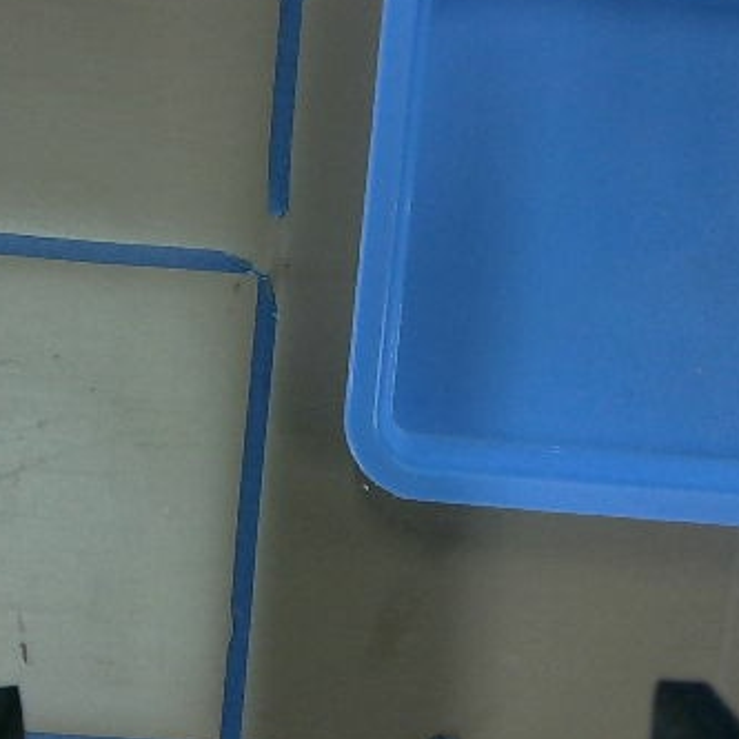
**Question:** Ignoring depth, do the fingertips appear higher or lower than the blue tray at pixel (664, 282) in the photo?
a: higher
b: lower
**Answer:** b

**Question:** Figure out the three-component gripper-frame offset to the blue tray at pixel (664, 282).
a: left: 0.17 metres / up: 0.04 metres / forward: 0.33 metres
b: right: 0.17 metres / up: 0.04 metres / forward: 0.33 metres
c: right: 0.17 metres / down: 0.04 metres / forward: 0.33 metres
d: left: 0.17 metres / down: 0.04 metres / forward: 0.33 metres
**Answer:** b

